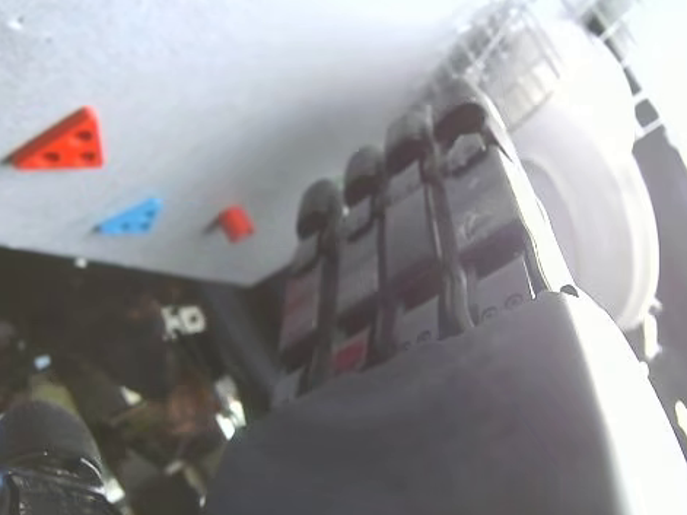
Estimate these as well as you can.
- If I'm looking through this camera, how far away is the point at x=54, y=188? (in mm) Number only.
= 320
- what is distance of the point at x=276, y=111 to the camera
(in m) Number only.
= 0.390
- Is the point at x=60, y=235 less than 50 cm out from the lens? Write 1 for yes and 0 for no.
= 1
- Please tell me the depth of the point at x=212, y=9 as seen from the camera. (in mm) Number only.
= 259
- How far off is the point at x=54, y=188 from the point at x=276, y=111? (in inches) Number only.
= 6.7
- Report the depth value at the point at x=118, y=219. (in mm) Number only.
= 405
